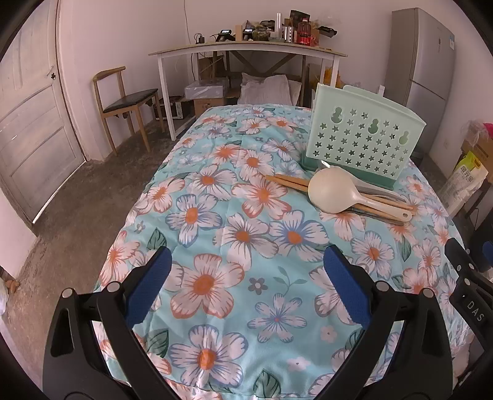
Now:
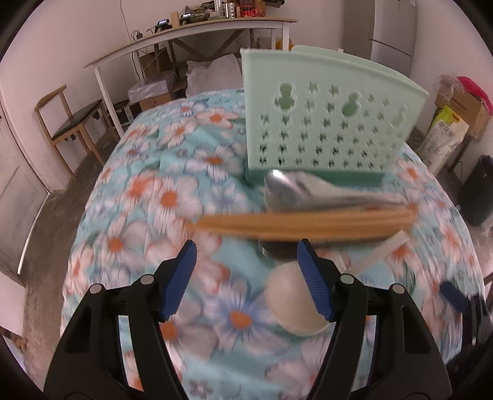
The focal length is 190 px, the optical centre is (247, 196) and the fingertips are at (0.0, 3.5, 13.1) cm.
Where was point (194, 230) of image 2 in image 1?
[270, 182]
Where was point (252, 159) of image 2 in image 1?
[310, 150]
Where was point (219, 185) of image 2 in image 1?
[285, 162]
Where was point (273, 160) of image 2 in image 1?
[322, 154]
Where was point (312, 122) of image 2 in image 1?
[350, 133]
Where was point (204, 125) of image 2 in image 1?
[274, 125]
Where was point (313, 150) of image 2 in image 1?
[348, 152]
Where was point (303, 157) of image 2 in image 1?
[342, 156]
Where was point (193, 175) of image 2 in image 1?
[268, 153]
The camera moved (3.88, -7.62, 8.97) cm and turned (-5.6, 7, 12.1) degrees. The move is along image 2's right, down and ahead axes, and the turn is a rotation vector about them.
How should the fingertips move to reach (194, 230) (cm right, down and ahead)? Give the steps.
Match in image 1: (270, 182)
Lens distortion: small
Without the rotation = (270, 182) rotated by (5.6, -7, -12.1) degrees = (242, 161)
Parallax in y = 161 - 230 = -69 px
Pixels from centre = 161 - 196 = -35 px
Depth = (focal length × move down - pixels from centre × move ahead) / parallax = (190 × (-7.62) - (-35) × 8.97) / (-69) = (-1447.8 - (-313.95)) / (-69) = -1133.85 / (-69) = 16.4 cm
Right of the camera ≈ -4.8 cm
Down from the camera ≈ 3.1 cm
Offset = (right, down, depth) - fingertips = (-4.8, 3.1, 16.4) - (0.0, 3.5, 13.1) = (-4.8, -0.4, 3.3) cm
Would closing now pinch that exact spot? no
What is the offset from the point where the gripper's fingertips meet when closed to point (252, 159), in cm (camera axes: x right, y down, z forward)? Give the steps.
Match in image 1: (310, 150)
Lens distortion: too large to triangulate
Depth ≈ 19.1 cm
Right of the camera = (x - centre x) × depth / focal length = (252 - 247) × 19.1 / 190 = 0.5 cm
Down from the camera = (y - centre y) × depth / focal length = (159 - 196) × 19.1 / 190 = -3.7 cm
Offset = (right, down, depth) - fingertips = (0.5, -3.7, 19.1) - (0.0, 3.5, 13.1) = (0.5, -7.2, 6.0) cm
Would closing now pinch that exact spot? no
